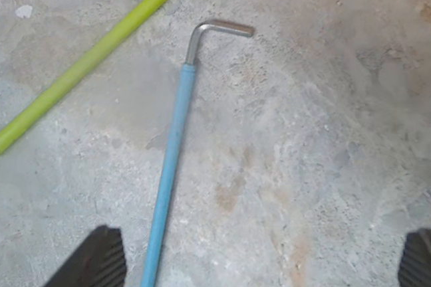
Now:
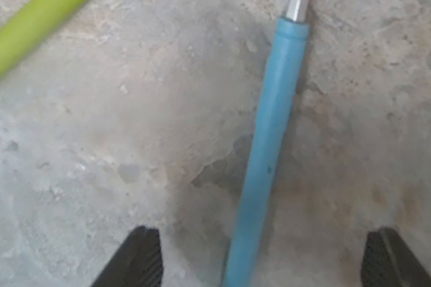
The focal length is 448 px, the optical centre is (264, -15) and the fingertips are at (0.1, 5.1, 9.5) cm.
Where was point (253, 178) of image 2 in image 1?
[172, 141]
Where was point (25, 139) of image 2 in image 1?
[70, 127]
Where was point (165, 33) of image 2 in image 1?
[136, 73]
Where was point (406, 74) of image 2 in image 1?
[242, 90]
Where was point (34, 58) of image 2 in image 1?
[78, 87]
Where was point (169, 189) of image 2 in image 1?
[134, 151]
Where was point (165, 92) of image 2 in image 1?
[135, 101]
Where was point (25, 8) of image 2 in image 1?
[76, 63]
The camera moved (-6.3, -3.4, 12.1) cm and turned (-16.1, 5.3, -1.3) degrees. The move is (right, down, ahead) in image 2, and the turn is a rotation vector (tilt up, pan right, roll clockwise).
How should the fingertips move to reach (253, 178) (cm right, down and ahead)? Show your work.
In image 1: (172, 141)
Lens distortion: small
With the camera's turn undone = (172, 141) rotated by (16.1, -5.3, 1.3) degrees = (132, 9)
Parallax in y = 9 - 178 = -169 px
Pixels from centre = 9 - (-15) = 24 px
Depth = (focal length * move down - pixels from centre * move ahead) / parallax = (448 * (-3.4) - 24 * 12.1) / (-169) = (-1523.2 - 290.4) / (-169) = -1813.6 / (-169) = 10.7 cm
Right of the camera ≈ -0.3 cm
Down from the camera ≈ 4.3 cm
Offset = (right, down, depth) - fingertips = (-0.3, 4.3, 10.7) - (0.1, 5.1, 9.5) = (-0.4, -0.8, 1.2) cm
Between the fingers? maybe
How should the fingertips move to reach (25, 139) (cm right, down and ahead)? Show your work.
In image 1: (70, 127)
Lens distortion: small
With the camera's turn undone = (70, 127) rotated by (16.1, -5.3, 1.3) degrees = (27, -5)
Parallax in y = -5 - 139 = -144 px
Pixels from centre = -5 - (-15) = 10 px
Depth = (focal length * move down - pixels from centre * move ahead) / parallax = (448 * (-3.4) - 10 * 12.1) / (-144) = (-1523.2 - 121) / (-144) = -1644.2 / (-144) = 11.4 cm
Right of the camera ≈ -6.1 cm
Down from the camera ≈ 3.6 cm
Offset = (right, down, depth) - fingertips = (-6.1, 3.6, 11.4) - (0.1, 5.1, 9.5) = (-6.2, -1.5, 1.9) cm
Between the fingers? no
